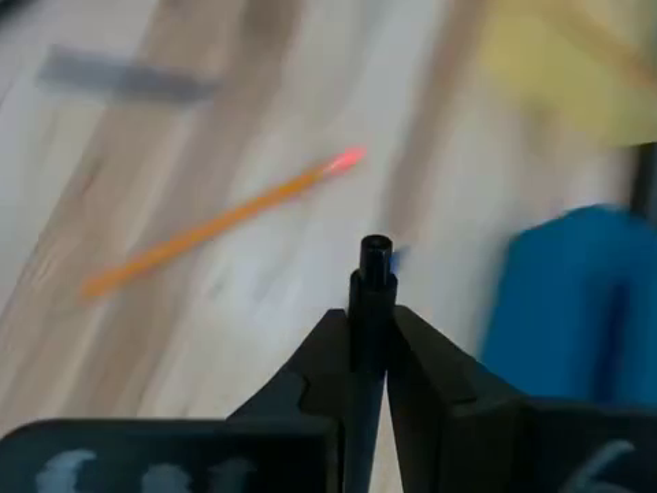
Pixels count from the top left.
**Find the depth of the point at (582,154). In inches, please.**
15

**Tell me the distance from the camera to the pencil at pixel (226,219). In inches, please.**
10

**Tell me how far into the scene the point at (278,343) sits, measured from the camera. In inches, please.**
10

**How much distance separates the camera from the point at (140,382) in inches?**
9

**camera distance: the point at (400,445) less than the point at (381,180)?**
yes

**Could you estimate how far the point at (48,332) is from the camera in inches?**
8

